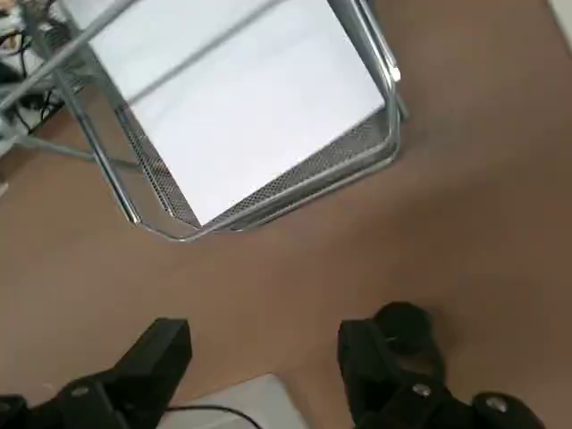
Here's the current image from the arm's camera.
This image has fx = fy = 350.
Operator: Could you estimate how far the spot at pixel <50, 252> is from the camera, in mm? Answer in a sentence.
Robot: I'd say 625 millimetres.
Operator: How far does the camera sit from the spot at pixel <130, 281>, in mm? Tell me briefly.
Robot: Close to 593 millimetres.
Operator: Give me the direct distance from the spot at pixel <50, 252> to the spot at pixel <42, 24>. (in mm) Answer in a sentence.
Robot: My estimate is 429 millimetres.
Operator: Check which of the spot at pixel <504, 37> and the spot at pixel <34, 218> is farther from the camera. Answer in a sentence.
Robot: It's the spot at pixel <34, 218>.
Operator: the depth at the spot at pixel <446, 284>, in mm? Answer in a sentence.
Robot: It's about 463 millimetres away.
